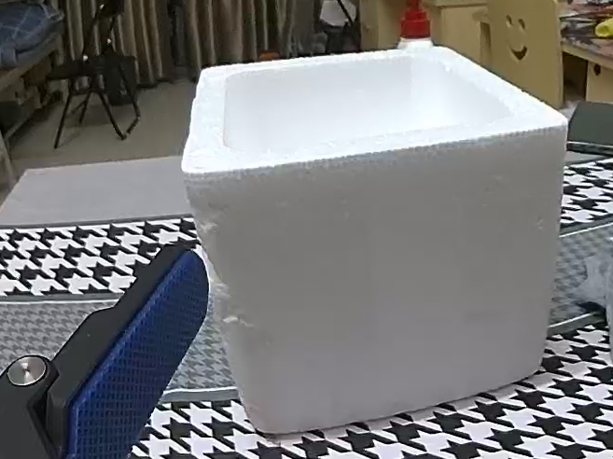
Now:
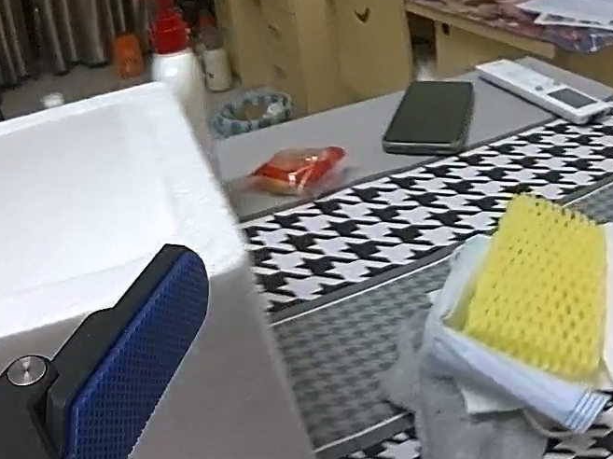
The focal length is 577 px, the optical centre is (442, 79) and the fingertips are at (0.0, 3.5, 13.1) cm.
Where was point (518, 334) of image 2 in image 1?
out of view
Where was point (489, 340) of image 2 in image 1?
out of view
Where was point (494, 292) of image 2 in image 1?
out of view
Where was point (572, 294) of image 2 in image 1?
out of view
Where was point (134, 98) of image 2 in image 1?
[413, 55]
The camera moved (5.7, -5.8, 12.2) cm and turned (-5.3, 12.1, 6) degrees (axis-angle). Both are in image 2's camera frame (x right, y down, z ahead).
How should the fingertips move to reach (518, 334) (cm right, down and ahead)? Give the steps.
Same point in image 1: out of view, so can't triangulate
Depth by eye ≈ 25.3 cm
Right of the camera ≈ 3.6 cm
Down from the camera ≈ 12.1 cm
From the fingertips = (right, down, depth) − fingertips = (3.6, 12.1, 25.3) − (0.0, 3.5, 13.1) = (3.6, 8.6, 12.2) cm
Would the fingertips close on that exact spot? no
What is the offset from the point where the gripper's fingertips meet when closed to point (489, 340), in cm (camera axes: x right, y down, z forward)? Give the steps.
Same point in image 1: out of view, so can't triangulate
Depth by eye ≈ 25.1 cm
Right of the camera ≈ 2.2 cm
Down from the camera ≈ 12.3 cm
From the fingertips = (right, down, depth) − fingertips = (2.2, 12.3, 25.1) − (0.0, 3.5, 13.1) = (2.2, 8.8, 12.0) cm
Would the fingertips close on that exact spot? no
